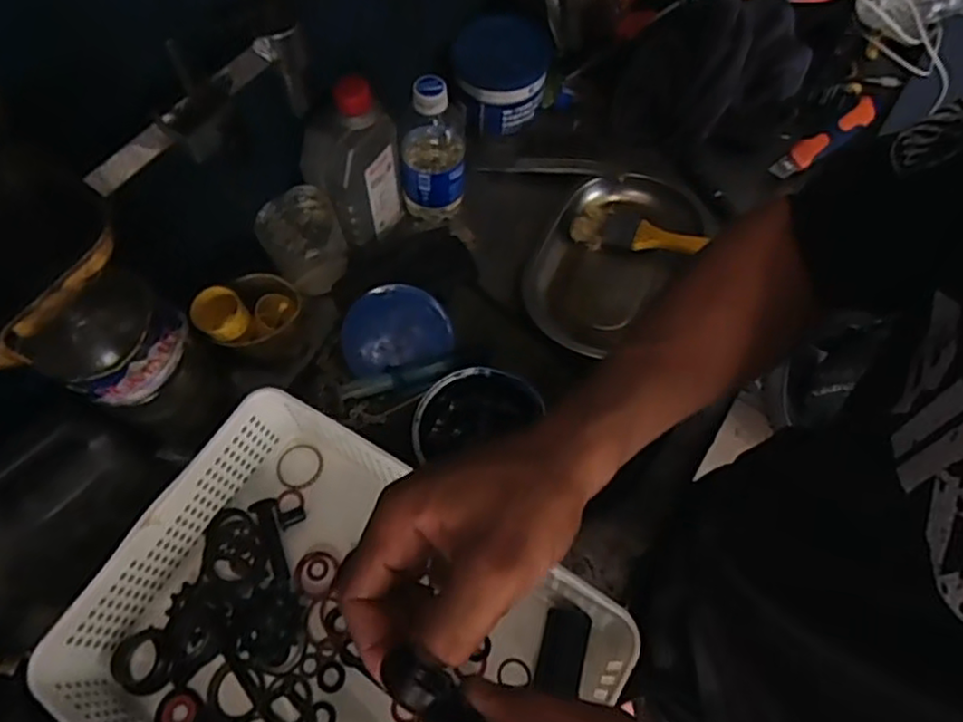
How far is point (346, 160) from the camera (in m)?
0.574
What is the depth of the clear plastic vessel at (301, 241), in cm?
62.1
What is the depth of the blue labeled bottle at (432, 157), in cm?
64.1
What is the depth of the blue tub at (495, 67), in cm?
71.3
